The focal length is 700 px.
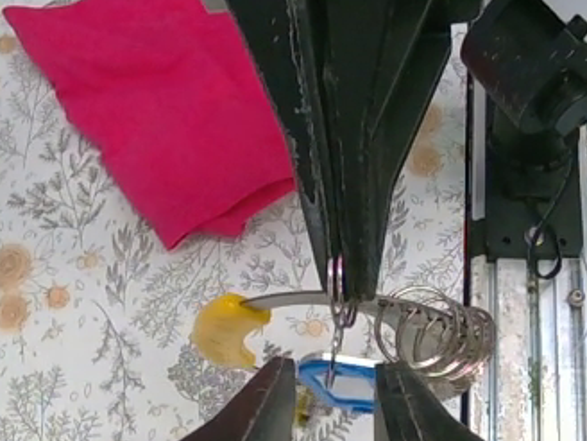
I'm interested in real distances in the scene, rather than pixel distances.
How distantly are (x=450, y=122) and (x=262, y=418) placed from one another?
0.498 metres

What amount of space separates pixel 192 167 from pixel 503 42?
0.255m

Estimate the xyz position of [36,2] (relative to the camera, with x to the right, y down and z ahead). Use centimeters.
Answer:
(-24.8, -21.0, 71.5)

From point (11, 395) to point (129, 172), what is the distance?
195mm

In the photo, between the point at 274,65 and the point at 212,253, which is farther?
the point at 212,253

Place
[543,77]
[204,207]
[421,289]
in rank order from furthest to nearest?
[204,207] > [421,289] > [543,77]

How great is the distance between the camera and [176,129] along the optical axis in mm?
580

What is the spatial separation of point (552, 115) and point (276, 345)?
24.9 centimetres

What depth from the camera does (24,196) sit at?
2.014 ft

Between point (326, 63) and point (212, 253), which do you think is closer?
point (326, 63)

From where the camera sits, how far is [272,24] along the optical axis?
14.6cm

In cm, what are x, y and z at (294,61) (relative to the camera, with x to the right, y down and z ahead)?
(0.0, -3.2, 14.7)

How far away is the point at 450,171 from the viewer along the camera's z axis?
21.77 inches

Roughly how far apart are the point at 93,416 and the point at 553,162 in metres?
0.392

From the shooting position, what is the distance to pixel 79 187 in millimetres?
607

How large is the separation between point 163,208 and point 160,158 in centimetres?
4.3

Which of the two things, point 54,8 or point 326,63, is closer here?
point 326,63

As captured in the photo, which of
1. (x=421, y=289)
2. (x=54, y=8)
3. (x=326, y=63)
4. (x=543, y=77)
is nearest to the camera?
(x=326, y=63)

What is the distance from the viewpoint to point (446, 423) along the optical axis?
0.326ft

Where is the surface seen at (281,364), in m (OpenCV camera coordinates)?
(-0.002, 0.028, 0.136)

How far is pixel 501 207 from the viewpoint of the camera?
52.0 centimetres

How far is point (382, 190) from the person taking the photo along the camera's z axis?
0.174 meters

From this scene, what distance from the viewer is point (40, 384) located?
1.749 feet
